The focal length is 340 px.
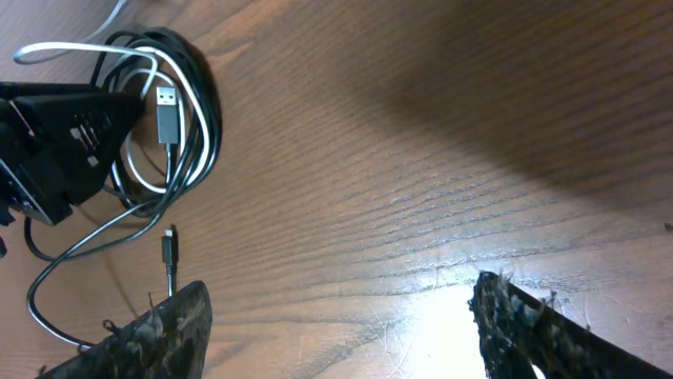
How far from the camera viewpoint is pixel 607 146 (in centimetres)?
13.3

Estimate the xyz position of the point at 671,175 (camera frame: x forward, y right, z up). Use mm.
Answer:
(125, 125, 5)

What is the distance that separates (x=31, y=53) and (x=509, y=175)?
43.8 cm

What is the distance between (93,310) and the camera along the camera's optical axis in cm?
33.0

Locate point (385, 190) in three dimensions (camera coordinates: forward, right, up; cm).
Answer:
(17.8, 2.7, -0.1)

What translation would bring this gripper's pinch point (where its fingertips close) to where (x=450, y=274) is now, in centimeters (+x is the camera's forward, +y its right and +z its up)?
(7.1, 5.7, -0.7)

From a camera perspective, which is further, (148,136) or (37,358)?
(37,358)

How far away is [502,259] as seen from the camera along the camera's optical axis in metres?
0.155

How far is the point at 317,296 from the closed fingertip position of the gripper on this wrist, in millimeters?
114

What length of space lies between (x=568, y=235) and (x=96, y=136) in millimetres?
270

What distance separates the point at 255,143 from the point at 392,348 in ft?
0.474

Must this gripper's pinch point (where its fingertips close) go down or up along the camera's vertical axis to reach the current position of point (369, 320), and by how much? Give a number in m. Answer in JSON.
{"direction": "down", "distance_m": 0.039}

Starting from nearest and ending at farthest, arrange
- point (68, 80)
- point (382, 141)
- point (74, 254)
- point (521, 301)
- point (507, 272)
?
point (521, 301) < point (507, 272) < point (382, 141) < point (68, 80) < point (74, 254)

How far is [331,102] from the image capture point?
18.7 centimetres

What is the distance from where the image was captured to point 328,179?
193 millimetres

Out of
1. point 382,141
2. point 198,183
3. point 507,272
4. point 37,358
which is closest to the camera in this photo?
point 507,272

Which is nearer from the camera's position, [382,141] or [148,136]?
[382,141]

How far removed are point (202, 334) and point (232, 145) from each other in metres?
0.152

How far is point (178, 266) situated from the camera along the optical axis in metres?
0.262

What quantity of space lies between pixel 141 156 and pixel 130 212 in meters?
0.045

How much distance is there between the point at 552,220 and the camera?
5.67 inches

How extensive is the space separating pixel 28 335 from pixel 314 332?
41.6 cm

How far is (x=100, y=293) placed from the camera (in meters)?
0.320

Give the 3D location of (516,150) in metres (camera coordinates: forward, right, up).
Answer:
(0.147, 0.080, 0.016)

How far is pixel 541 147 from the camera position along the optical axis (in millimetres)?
143

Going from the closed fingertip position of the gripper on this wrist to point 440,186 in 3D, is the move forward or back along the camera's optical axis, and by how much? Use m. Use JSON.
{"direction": "forward", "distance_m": 0.070}

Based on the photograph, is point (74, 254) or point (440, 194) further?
point (74, 254)
